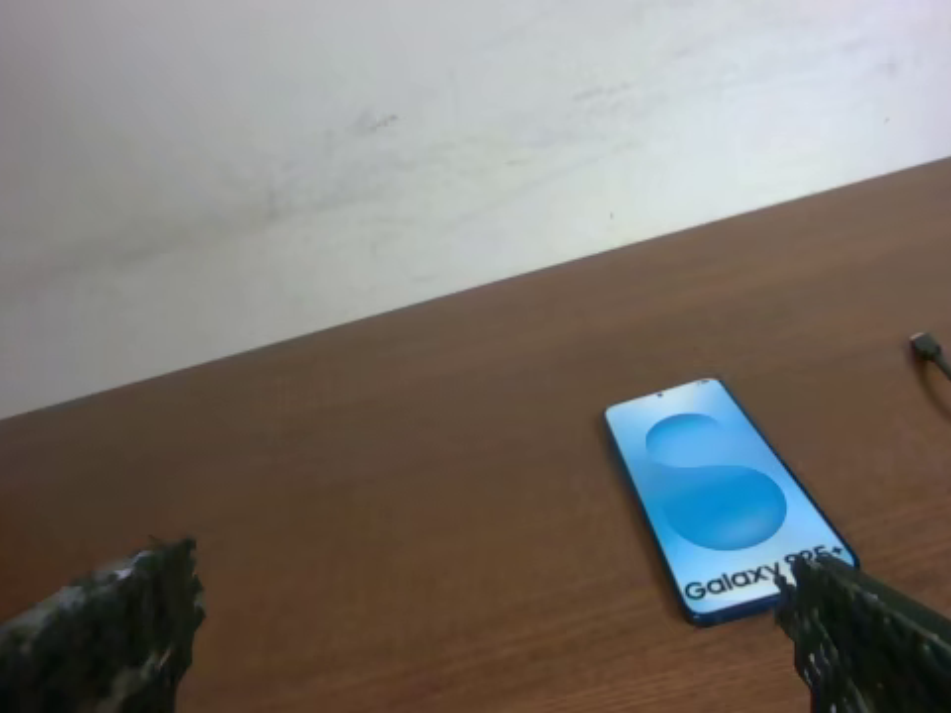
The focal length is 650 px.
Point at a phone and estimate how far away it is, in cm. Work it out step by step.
Position in the image: (738, 521)
Edge pixels: (648, 524), (788, 468)
Size in the image = √((788 − 648)² + (524 − 468)²) = 151 px
True size ≈ 7.6 cm
Depth = focal length × true size ÷ size in the image = 650 × 7.6 ÷ 151 = 32.7 cm
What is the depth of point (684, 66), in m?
0.55
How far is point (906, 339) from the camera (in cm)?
39.4
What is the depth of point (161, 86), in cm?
52.1
